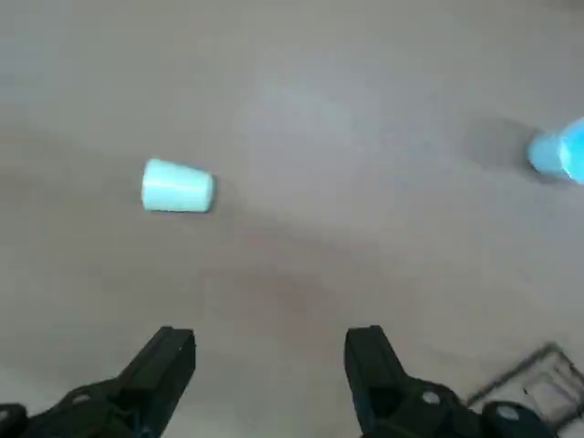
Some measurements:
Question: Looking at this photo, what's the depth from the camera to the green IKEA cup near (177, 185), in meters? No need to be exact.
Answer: I'd estimate 0.48 m.

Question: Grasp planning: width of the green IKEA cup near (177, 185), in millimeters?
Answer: 68 mm

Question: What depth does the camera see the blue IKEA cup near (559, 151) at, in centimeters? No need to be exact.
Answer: I'd say 45 cm.

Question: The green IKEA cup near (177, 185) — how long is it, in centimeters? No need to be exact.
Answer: That's around 10 cm.

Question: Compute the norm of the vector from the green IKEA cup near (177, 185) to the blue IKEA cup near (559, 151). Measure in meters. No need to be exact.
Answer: Around 0.50 m.

